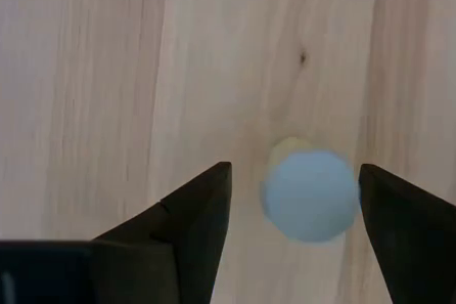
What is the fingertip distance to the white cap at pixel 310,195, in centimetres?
1.5

